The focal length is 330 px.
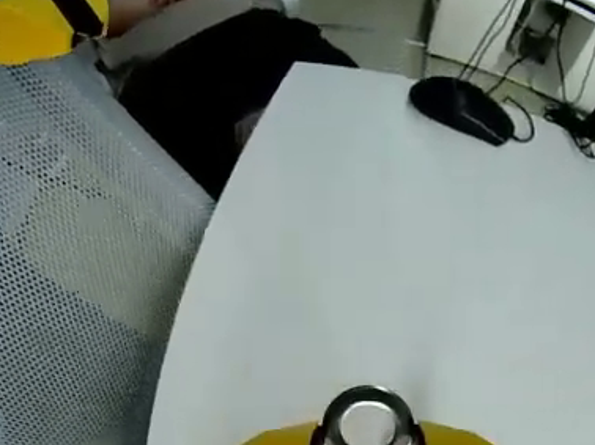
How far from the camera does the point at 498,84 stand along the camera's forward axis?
1.445 metres

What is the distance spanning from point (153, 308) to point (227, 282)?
0.072 metres

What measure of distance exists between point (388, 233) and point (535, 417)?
0.596 ft

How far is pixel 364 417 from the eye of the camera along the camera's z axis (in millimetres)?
180

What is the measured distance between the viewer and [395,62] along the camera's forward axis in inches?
62.14

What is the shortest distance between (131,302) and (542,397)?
1.047 feet

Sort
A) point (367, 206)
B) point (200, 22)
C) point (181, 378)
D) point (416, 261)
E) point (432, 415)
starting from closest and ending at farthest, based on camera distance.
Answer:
point (432, 415), point (181, 378), point (416, 261), point (367, 206), point (200, 22)

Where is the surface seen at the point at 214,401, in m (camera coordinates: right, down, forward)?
(-0.059, 0.115, 0.194)

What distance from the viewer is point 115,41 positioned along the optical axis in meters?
0.646

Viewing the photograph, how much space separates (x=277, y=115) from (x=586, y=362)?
1.182 feet

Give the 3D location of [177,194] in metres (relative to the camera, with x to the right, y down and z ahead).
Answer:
(-0.096, -0.025, 0.254)

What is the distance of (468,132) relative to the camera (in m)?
0.292

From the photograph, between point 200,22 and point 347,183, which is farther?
point 200,22

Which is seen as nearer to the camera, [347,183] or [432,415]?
[432,415]

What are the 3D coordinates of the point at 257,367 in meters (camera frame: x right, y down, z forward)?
(-0.029, 0.094, 0.204)

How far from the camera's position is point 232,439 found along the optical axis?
18.0cm

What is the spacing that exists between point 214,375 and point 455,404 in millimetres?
164

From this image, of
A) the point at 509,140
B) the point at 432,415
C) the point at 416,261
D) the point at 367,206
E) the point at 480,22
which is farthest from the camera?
the point at 480,22

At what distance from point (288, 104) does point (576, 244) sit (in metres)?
0.314

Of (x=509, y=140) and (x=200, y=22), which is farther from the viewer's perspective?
(x=200, y=22)

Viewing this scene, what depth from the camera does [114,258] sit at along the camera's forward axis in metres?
0.219

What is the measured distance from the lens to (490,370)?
0.184m

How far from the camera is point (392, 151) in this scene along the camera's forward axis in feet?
0.943
